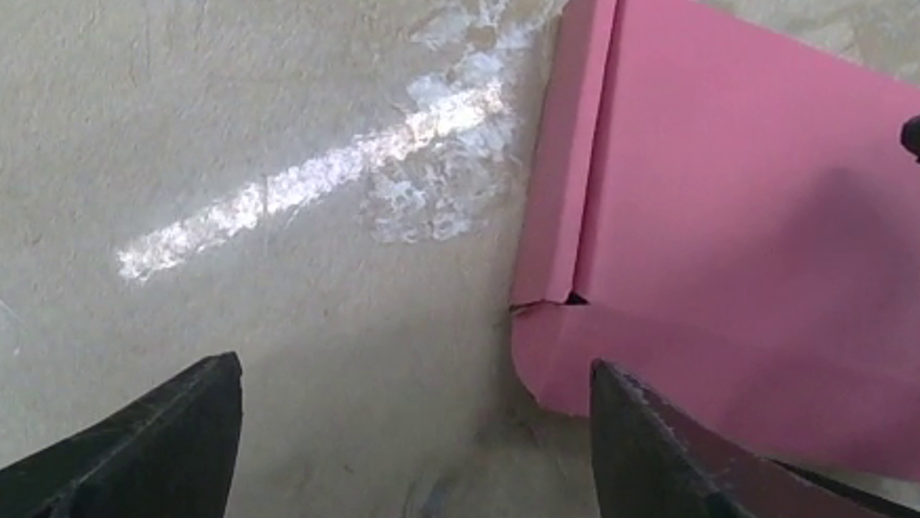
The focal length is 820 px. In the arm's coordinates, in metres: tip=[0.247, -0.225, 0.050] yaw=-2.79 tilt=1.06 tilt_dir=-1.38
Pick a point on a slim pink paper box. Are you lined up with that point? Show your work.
Slim pink paper box: at (742, 241)
Going straight down, the gripper lands at: (368, 383)
Error right in the picture ≈ 0.080 m
Error up in the picture ≈ 0.032 m
Picture right, in the arm's axes = (cos(yaw), sin(yaw)) = (cos(-2.79), sin(-2.79)) = (-0.939, -0.344)
Picture up, in the arm's axes = (-sin(yaw), cos(yaw)) = (0.344, -0.939)
Move = error right · picture right + error up · picture up = 0.080 · (-0.939, -0.344) + 0.032 · (0.344, -0.939) = (-0.064, -0.058) m
Goal = tip + move = (0.247, -0.225) + (-0.064, -0.058) = (0.183, -0.283) m
Length of the move = √((-0.064)² + (-0.058)²) = 0.086 m
Lined up (within 0.02 m)? 0.086 ≥ 0.02, so no
